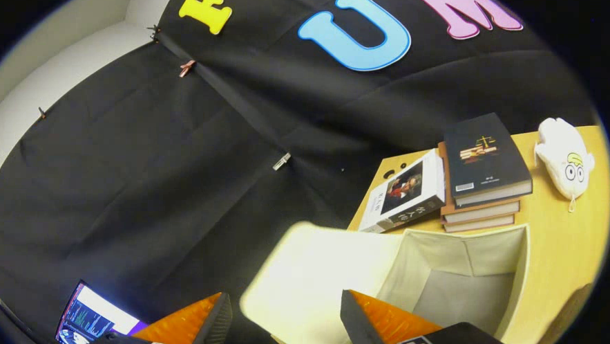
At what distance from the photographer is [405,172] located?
0.57m

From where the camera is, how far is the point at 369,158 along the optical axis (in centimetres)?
93.4

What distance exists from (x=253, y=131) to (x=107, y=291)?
110.4cm

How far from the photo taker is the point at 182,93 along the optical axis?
98.2 cm

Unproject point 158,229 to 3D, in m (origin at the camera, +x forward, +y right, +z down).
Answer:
(0.747, -0.588, 0.246)

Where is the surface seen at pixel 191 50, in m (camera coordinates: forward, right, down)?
(0.941, -0.572, -0.783)

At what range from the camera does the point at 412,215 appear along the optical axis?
0.45 m

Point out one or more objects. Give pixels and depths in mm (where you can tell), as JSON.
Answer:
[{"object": "storage box", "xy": [453, 270], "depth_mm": 296}, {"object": "desk", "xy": [557, 250]}, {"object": "white plush toy", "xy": [564, 156]}]

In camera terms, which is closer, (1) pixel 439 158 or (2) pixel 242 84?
(1) pixel 439 158

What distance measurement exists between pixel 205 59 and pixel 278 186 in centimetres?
85.5

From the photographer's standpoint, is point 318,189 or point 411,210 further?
point 318,189

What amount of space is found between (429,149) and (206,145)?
36.62 inches

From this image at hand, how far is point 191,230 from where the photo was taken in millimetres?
816

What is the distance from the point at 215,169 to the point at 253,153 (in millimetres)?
210

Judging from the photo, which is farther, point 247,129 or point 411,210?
point 247,129

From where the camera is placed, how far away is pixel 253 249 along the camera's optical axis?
919 millimetres

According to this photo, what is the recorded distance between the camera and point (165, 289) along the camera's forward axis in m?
0.66

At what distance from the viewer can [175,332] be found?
6.6 cm
